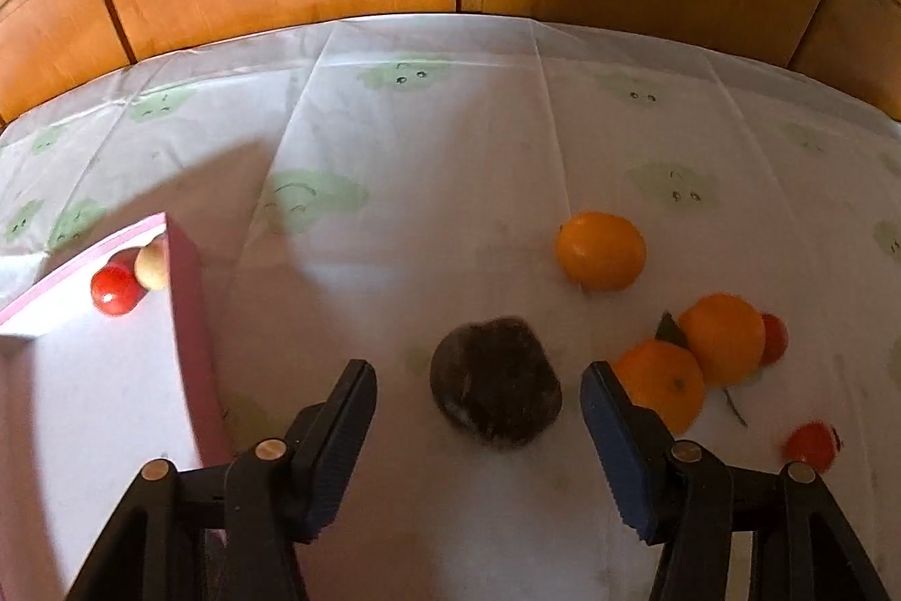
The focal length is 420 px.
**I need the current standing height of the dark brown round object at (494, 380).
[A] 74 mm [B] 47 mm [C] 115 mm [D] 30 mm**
[D]

